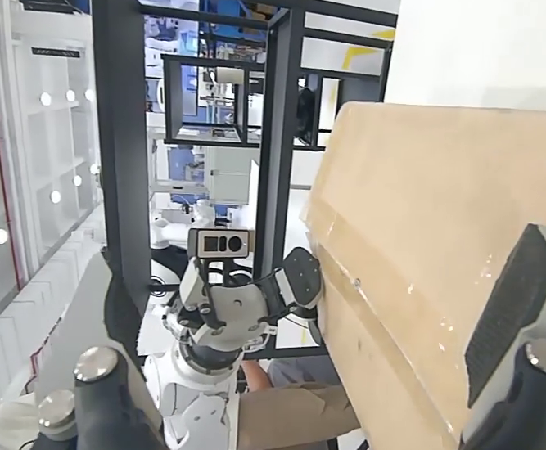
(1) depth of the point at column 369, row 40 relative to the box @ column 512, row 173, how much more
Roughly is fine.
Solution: Approximately 86 centimetres.
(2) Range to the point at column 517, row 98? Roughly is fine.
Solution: I'd say 33 centimetres.
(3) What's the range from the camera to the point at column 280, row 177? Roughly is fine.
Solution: Close to 78 centimetres.
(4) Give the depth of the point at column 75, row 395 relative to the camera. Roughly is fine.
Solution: It's 8 centimetres away.
